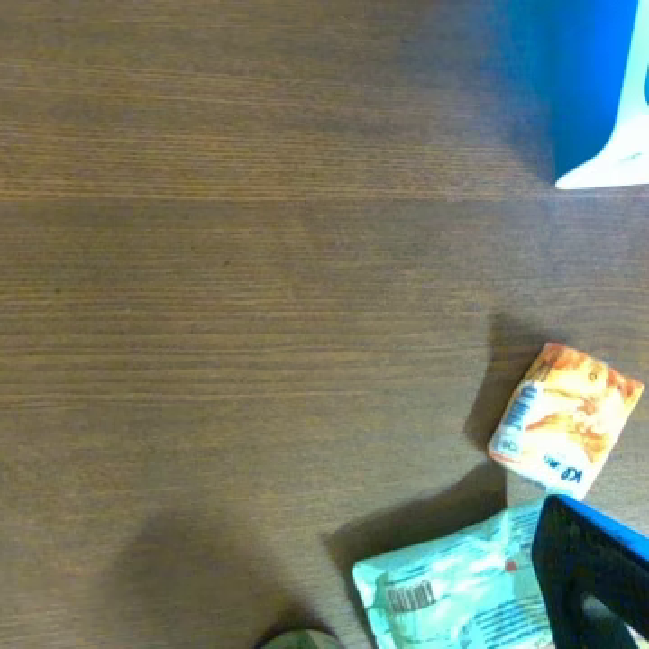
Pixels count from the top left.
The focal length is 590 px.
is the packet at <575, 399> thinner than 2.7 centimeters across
No.

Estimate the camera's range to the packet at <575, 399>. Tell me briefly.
The range from the camera to the packet at <575, 399> is 317 millimeters.

